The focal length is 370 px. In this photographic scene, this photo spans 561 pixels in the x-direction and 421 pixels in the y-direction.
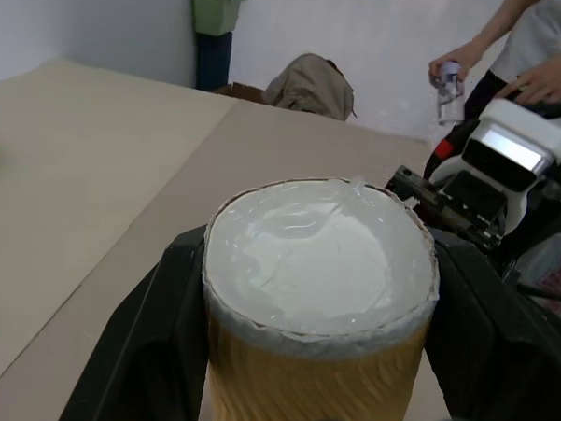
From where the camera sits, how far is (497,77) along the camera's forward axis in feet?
3.15

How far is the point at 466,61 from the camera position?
90.5 cm

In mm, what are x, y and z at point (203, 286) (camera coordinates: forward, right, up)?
(74, -15, -15)

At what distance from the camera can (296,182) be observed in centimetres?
9.7

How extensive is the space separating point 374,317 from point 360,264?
14 millimetres

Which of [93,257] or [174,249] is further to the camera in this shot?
[93,257]

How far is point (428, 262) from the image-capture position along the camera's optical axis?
0.08m

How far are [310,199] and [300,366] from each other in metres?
0.04

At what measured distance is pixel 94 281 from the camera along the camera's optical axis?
319 millimetres

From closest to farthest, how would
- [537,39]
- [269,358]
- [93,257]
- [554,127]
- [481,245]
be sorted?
[269,358], [554,127], [481,245], [93,257], [537,39]

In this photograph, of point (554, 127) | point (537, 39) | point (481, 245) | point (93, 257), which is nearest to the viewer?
point (554, 127)

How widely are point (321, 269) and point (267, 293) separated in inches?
0.52

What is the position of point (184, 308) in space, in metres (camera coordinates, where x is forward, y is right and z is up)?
(0.065, -0.017, -0.017)

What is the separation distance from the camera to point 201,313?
0.07 meters

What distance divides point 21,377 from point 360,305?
27.6 cm

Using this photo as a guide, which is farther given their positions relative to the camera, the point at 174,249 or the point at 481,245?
the point at 481,245

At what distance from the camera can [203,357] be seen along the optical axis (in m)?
0.08

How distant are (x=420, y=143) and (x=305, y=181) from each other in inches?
29.11

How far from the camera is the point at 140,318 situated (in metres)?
0.06

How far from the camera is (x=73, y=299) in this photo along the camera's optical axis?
0.989ft

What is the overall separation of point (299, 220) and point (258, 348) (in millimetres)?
32

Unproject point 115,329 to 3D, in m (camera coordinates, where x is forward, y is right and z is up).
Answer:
(0.063, -0.029, -0.021)

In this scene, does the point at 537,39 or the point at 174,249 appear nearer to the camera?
the point at 174,249
